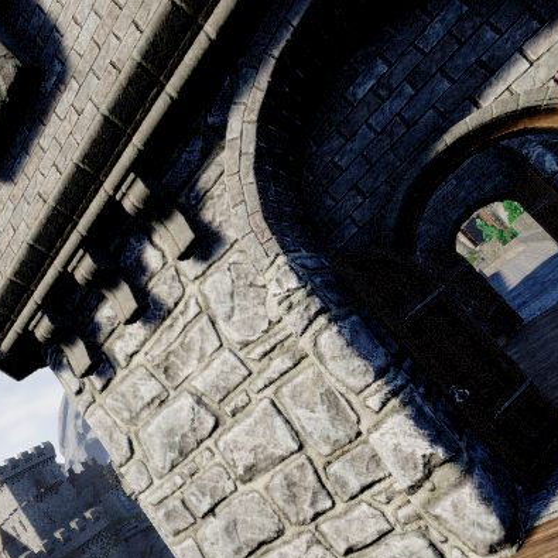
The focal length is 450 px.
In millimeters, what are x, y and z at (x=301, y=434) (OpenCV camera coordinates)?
(205, 1470, 4128)

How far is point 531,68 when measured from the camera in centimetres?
434

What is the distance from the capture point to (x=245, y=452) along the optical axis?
172 inches

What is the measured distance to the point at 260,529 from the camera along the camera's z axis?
14.3ft

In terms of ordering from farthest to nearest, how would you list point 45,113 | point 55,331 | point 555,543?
point 55,331, point 45,113, point 555,543

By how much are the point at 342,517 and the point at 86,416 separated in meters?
3.33

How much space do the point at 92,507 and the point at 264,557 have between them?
82606 mm

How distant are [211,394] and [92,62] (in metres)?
3.28

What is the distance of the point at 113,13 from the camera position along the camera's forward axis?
13.3ft

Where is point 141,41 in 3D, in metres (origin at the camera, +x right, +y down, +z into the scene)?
(-1.14, -1.91, 3.90)

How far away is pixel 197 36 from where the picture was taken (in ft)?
12.9

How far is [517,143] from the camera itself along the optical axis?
10490mm

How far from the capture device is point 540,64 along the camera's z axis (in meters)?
4.31

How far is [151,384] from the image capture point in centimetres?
479

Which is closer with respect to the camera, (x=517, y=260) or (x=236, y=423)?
(x=236, y=423)

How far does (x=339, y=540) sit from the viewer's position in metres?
4.03

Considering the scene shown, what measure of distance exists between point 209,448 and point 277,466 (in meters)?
0.78

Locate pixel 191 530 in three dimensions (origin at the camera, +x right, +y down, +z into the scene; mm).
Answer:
(-989, 2849, 4711)

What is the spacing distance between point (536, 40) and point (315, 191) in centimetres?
217

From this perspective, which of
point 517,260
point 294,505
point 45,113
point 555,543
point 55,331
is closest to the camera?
point 555,543

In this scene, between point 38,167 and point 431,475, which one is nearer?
point 431,475

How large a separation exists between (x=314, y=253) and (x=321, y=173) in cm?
95

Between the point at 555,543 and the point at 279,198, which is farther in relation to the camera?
the point at 279,198
